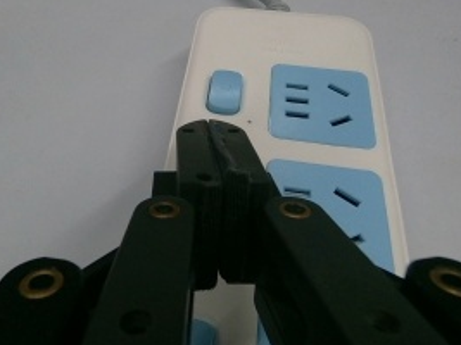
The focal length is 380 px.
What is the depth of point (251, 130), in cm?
12.5
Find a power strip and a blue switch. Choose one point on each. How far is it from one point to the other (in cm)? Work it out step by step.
Power strip: pixel (282, 78), depth ≈ 13.7 cm
Blue switch: pixel (225, 83), depth ≈ 13.3 cm
Offset across the image ≈ 2.1 cm
Depth offset = 13.7 - 13.3 = 0.4 cm
Distance = √(offset across the image² + depth offset²) = √(2.1² + 0.4²) = 2.1 cm
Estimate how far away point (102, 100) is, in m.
0.171
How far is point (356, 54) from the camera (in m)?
0.142
